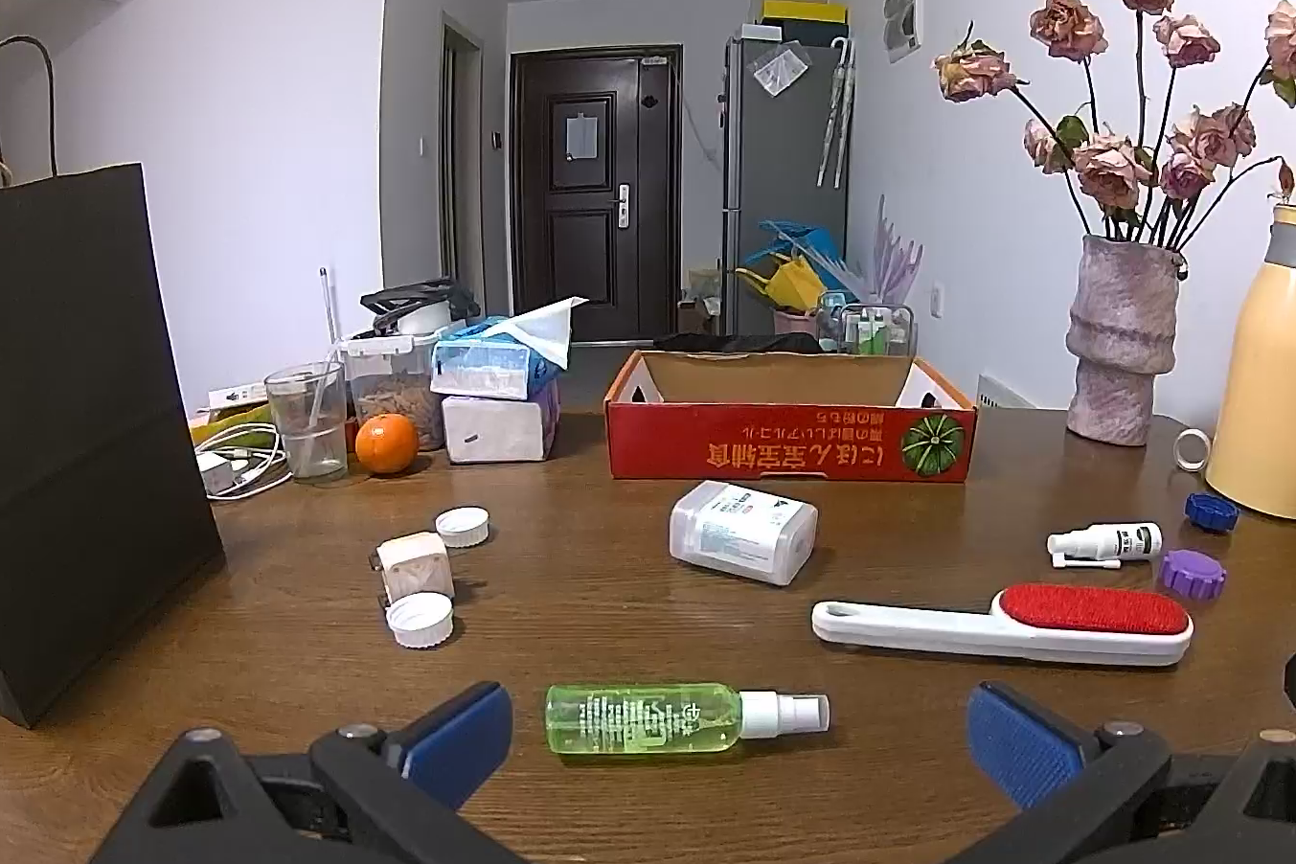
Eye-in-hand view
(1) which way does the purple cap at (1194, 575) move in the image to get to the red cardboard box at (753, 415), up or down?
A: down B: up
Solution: B: up
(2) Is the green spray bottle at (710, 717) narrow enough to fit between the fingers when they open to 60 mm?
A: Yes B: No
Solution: A: Yes
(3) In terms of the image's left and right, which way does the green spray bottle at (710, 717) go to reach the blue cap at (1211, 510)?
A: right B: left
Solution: A: right
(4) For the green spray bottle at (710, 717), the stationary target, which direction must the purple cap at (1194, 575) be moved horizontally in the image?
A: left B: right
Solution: A: left
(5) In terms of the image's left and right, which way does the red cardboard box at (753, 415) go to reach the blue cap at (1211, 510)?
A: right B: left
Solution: A: right
